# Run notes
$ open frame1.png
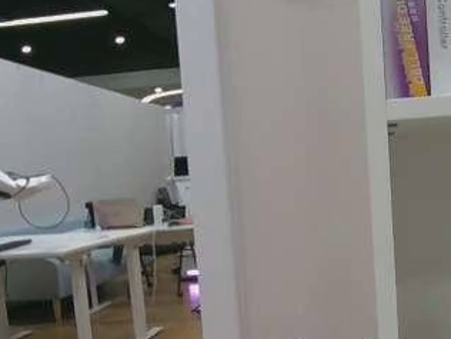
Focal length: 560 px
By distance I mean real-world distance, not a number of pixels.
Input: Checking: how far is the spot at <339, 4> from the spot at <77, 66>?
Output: approx. 22.3ft
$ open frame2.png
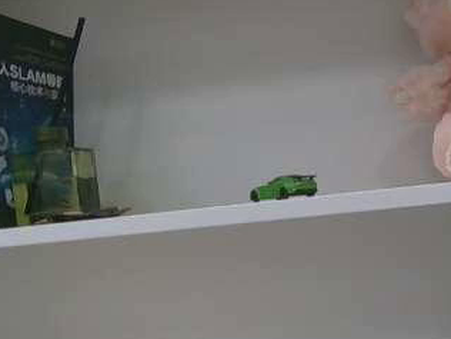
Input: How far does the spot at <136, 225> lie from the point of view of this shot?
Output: approx. 1.8ft
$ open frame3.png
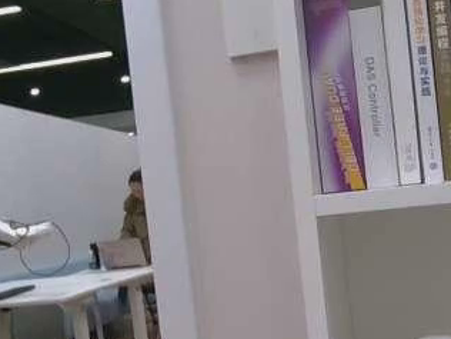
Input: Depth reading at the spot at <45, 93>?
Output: approx. 23.8ft
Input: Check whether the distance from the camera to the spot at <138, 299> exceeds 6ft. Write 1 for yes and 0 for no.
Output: 1
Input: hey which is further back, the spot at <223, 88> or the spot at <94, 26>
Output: the spot at <94, 26>
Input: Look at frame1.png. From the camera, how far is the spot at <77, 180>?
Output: approx. 18.7ft
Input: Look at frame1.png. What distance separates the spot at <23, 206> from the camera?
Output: approx. 15.5ft
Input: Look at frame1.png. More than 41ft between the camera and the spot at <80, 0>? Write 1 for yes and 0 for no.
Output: 0
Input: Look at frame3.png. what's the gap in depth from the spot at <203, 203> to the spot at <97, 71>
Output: approx. 20.8ft
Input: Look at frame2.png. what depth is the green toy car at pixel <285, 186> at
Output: approx. 1.8ft
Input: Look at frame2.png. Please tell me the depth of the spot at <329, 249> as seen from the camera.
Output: approx. 2.4ft
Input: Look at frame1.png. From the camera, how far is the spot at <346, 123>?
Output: approx. 2.4ft
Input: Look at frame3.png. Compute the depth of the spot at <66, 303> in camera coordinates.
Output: approx. 9.7ft
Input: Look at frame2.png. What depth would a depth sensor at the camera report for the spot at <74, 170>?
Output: approx. 2.3ft
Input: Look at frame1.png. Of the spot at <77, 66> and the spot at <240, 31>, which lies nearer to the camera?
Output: the spot at <240, 31>
